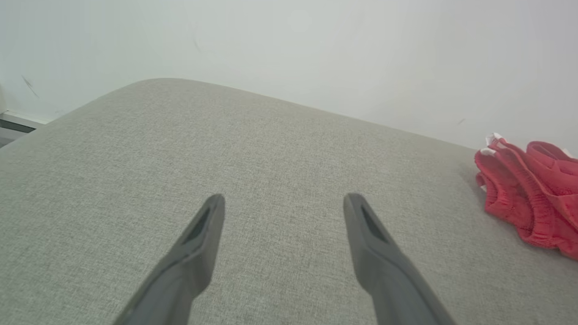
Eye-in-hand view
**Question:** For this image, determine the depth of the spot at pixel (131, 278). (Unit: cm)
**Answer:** 19 centimeters

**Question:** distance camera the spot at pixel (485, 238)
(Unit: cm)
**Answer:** 27 centimeters

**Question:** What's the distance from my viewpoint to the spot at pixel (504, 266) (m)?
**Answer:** 0.25 meters

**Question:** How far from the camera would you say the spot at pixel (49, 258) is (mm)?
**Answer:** 188 millimeters

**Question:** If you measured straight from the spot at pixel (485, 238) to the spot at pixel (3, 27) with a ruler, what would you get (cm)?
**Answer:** 105 centimeters

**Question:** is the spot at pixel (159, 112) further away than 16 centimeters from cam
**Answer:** yes

